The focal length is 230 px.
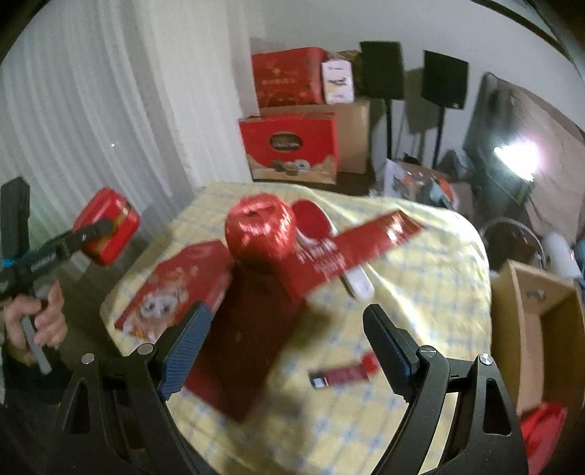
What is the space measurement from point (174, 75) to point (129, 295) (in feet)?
1.564

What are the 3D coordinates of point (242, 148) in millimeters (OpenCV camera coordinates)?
(-144, -307, 678)

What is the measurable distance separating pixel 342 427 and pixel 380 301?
6.13 inches

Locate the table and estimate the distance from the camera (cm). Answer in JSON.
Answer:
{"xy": [421, 262], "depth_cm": 28.6}

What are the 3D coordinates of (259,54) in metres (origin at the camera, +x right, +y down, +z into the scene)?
(-0.095, -0.648, 0.569)

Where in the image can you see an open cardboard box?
(540,311)

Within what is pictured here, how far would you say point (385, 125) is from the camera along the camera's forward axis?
3.006 feet

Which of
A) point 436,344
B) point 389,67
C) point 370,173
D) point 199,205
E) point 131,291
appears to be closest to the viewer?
point 436,344

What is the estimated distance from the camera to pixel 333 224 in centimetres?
35.1

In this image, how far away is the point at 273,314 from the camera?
0.249 m

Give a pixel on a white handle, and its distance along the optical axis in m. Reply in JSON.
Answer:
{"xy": [356, 282], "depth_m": 0.263}

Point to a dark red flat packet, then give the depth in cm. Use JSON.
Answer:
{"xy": [248, 347], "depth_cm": 23.0}

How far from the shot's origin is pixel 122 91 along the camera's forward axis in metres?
0.317

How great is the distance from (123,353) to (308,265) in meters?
0.306

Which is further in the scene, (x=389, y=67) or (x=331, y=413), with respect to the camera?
(x=389, y=67)

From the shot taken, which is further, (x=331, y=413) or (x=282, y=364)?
(x=282, y=364)

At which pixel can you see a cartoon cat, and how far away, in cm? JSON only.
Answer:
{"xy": [175, 288], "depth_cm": 26.8}

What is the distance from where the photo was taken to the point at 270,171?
817mm

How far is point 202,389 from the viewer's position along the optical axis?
20.2 centimetres

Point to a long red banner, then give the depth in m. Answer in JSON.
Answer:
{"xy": [350, 249], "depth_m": 0.286}

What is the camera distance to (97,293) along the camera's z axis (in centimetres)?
47.2

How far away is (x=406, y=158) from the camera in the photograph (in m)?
0.912

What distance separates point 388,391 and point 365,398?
0.026 meters
